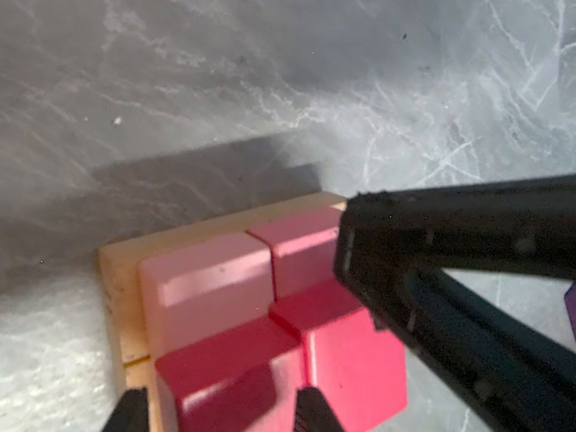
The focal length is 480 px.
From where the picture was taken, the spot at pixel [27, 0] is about 4.0 in away.
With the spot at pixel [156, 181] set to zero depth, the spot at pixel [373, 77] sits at 1.4 in.
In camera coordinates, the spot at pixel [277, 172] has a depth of 5.9 in.
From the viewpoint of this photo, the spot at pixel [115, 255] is 4.6 in away.
